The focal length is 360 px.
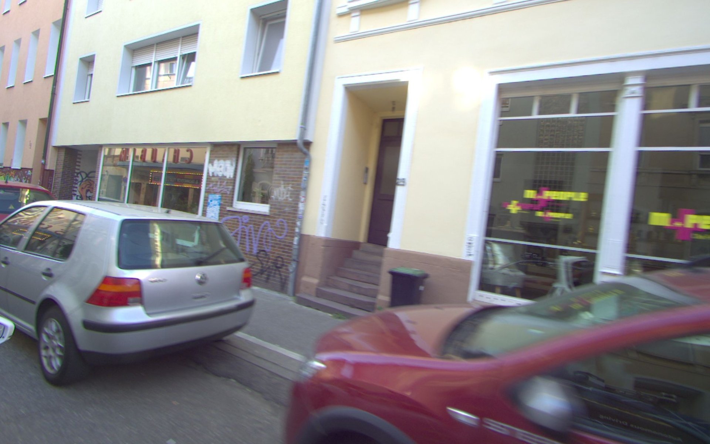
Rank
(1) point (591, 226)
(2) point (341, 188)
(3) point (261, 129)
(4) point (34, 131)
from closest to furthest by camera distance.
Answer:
(2) point (341, 188), (3) point (261, 129), (1) point (591, 226), (4) point (34, 131)

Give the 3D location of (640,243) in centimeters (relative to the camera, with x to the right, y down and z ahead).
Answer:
(630, 25, 810)

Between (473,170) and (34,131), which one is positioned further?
(34,131)

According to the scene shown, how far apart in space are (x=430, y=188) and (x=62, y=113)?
43.5ft

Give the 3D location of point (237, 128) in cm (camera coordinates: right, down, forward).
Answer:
(-251, -208, 769)

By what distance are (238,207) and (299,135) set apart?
231 centimetres

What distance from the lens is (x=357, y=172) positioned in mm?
7249

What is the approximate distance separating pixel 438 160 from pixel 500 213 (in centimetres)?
464

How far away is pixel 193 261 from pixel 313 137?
4.07m

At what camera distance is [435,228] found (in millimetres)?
5519

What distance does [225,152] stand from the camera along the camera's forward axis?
26.2 ft

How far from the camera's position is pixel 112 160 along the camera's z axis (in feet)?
36.6

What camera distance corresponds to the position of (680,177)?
8.44 meters

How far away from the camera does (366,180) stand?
7.57 m

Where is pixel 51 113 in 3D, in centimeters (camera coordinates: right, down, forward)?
(-1047, -389, 1251)

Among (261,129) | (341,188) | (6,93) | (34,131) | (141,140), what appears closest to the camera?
(341,188)

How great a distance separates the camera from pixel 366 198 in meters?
7.63

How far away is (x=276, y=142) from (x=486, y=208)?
4189 millimetres

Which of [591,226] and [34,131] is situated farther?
[34,131]

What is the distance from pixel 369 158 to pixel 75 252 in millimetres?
5487

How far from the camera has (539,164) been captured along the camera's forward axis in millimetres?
9200

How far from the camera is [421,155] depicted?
571 cm

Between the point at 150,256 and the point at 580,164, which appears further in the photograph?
the point at 580,164
